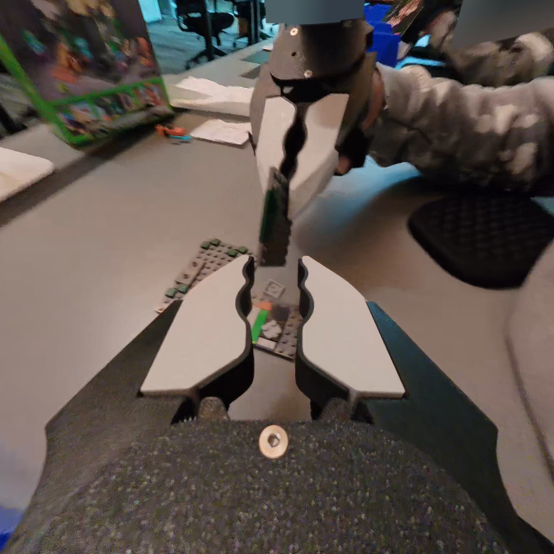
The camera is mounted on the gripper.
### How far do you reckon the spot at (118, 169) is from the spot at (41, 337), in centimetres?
26.0

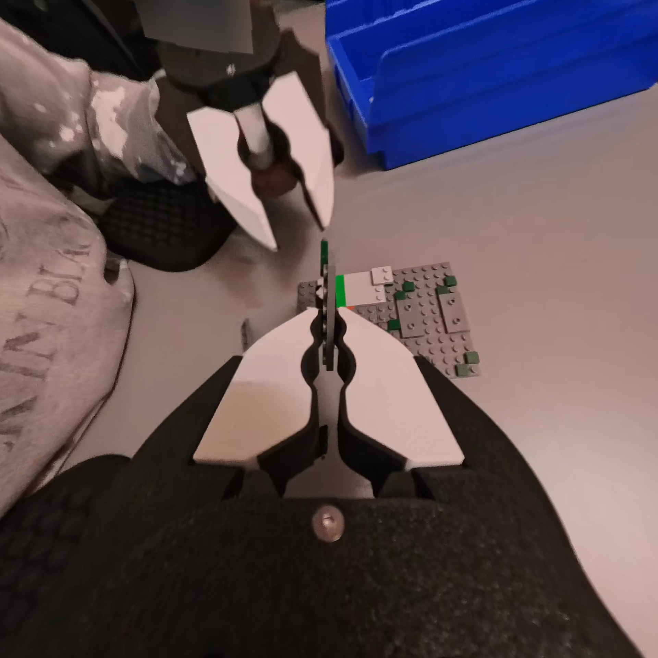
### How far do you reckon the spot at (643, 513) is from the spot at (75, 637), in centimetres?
23.5

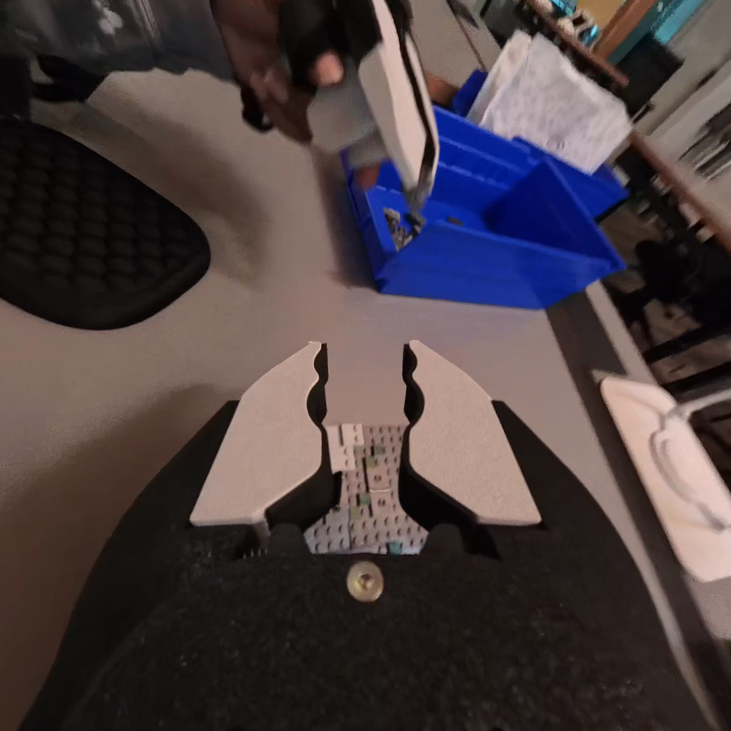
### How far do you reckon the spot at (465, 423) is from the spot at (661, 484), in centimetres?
42.6

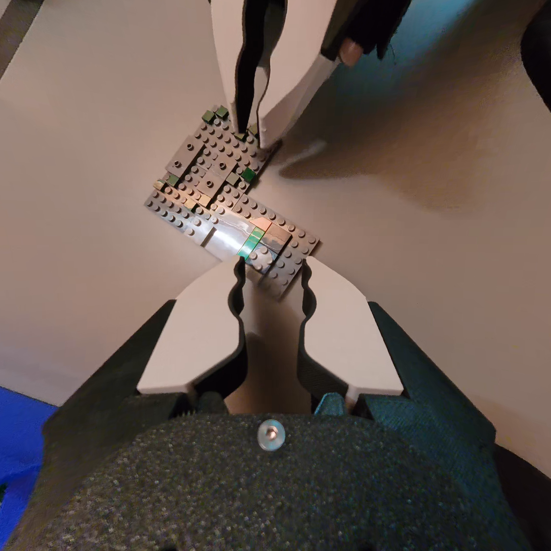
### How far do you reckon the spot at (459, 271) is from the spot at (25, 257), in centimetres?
32.2

